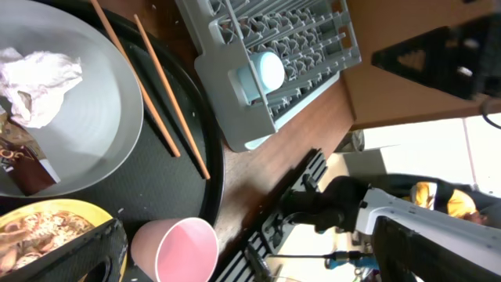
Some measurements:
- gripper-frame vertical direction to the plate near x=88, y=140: down
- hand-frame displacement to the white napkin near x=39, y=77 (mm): left by 187 / up by 25 / forward by 154
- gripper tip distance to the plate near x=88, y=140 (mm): 261
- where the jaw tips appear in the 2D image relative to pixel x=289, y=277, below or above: above
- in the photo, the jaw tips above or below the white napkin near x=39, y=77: below
